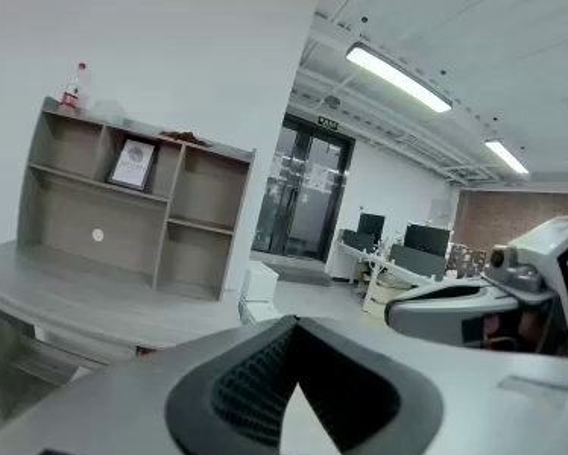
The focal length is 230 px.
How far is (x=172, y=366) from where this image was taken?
0.220ft

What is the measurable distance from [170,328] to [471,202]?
18.463 ft

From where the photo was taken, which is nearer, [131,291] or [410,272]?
[131,291]

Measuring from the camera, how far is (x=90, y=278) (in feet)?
2.25

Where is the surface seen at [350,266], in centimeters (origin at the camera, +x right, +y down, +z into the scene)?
(116.5, 69.9, 397.2)

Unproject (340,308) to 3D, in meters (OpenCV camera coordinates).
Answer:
(0.733, 1.067, 2.884)

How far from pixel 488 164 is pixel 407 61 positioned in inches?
108.26

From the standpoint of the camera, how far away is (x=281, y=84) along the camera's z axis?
3.034ft

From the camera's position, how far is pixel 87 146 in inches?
29.20

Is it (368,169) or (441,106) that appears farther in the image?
(368,169)

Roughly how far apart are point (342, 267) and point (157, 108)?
3707mm

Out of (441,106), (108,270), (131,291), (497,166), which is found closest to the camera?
(131,291)

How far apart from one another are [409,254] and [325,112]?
93.96 inches

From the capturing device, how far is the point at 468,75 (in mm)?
1648

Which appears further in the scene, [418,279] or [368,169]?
[368,169]

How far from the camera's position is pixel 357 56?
4.857 ft

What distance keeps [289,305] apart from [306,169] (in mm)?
2136

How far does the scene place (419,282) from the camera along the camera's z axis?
2.11m

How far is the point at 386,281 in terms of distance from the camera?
281.7cm

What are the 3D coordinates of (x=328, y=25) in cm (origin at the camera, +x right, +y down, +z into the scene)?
(41.9, -189.9, 165.8)

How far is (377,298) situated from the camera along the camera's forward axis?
110.04 inches

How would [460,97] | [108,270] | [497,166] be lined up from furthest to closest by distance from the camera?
[497,166] > [460,97] > [108,270]

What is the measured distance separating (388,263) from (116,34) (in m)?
3.10
